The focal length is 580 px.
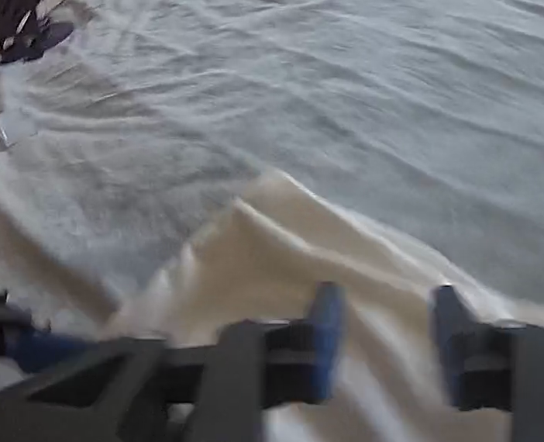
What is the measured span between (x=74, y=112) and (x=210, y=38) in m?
0.139

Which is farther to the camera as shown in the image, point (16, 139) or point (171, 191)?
point (16, 139)

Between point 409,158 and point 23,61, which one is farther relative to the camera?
point 23,61

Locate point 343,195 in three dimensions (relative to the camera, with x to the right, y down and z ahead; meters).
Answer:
(0.037, -0.013, 0.297)

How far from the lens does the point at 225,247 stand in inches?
8.55

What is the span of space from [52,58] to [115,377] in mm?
528

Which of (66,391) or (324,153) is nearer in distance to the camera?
(66,391)

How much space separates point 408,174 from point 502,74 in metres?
0.126

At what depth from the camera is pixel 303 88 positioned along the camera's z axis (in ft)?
1.253

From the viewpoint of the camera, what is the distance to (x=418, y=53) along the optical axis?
15.66 inches

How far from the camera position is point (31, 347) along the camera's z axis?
194mm

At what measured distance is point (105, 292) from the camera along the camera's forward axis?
0.894 feet

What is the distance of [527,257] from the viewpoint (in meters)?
0.237

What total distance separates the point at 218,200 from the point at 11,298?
0.126 metres

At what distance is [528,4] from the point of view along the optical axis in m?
0.435

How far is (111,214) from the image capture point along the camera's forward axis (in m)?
0.319

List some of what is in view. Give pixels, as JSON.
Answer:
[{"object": "garment", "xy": [316, 247]}]

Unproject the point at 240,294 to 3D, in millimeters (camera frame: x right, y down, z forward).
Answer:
(-11, 26, 202)
